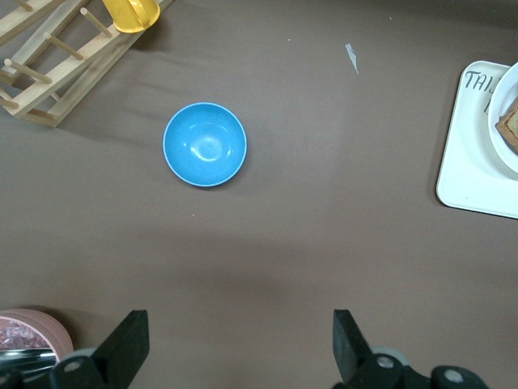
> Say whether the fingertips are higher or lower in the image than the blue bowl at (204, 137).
The fingertips are lower in the image.
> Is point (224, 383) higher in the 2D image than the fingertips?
No.
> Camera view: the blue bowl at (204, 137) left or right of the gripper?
I'm going with left.
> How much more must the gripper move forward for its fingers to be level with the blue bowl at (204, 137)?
The blue bowl at (204, 137) is 15.5 inches ahead.
